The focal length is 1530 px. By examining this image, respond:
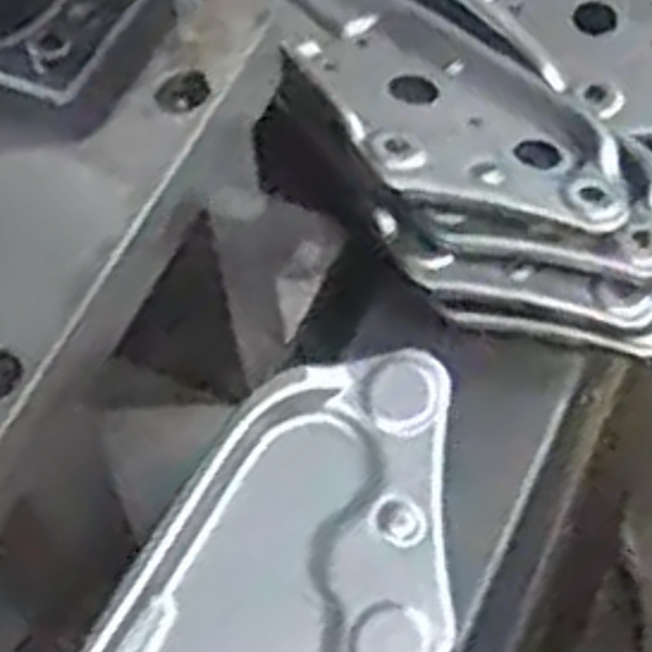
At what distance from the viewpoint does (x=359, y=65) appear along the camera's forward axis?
2.655 ft

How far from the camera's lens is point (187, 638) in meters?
0.603

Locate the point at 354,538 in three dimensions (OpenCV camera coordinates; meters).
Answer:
(0.011, 0.080, 0.580)

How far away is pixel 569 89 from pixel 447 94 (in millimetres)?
69

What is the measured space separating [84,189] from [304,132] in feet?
0.752

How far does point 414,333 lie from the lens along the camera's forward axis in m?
0.782

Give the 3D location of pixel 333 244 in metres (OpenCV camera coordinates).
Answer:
(0.004, -0.041, 0.782)

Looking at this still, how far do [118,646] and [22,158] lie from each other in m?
0.181

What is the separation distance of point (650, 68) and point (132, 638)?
45.1 cm

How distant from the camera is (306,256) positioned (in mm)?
783

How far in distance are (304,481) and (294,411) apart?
0.090 ft

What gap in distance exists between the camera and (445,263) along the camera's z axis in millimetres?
762

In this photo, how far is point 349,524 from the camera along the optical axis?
1.907 ft

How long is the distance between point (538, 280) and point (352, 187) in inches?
4.14

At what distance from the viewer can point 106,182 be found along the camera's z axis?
0.574 m

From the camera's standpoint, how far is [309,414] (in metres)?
0.600

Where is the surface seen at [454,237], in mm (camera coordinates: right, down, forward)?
(64, -44, 758)

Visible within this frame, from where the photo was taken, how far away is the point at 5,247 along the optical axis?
566 millimetres
